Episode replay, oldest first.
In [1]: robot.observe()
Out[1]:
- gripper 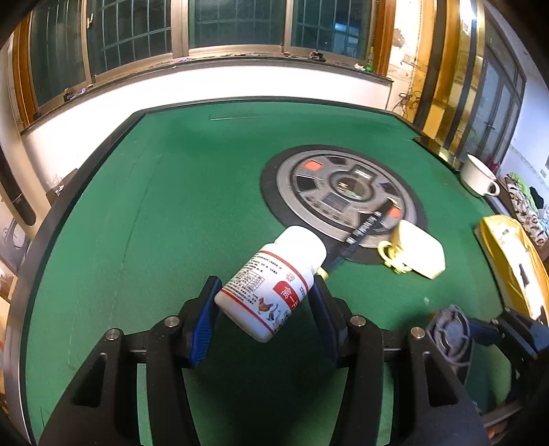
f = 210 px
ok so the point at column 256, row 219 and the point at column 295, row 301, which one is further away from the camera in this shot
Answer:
The point at column 256, row 219.
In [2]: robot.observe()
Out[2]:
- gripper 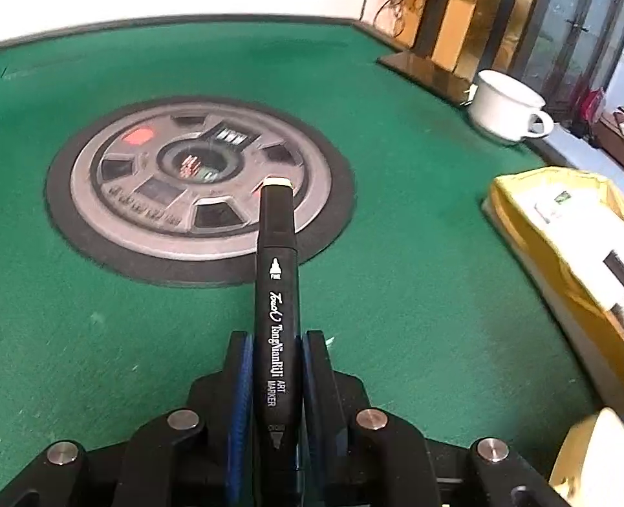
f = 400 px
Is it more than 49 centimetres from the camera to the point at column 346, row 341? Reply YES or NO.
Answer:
NO.
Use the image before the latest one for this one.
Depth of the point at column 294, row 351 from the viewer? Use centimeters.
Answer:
12.6 centimetres.
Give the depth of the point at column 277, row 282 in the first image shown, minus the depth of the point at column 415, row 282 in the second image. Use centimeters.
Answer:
-14.9 centimetres.
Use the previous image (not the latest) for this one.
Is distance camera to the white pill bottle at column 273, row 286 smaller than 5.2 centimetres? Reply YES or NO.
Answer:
NO.
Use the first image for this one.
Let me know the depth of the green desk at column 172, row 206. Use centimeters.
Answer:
21.7 centimetres.
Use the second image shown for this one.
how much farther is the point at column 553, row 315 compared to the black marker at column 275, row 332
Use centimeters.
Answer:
12.8 centimetres.
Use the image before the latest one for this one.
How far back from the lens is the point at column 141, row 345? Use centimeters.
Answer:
6.4 centimetres.
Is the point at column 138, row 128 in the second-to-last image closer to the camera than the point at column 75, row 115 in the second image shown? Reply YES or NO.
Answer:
NO.
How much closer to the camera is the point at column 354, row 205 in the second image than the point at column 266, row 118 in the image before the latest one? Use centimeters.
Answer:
12.6 centimetres.
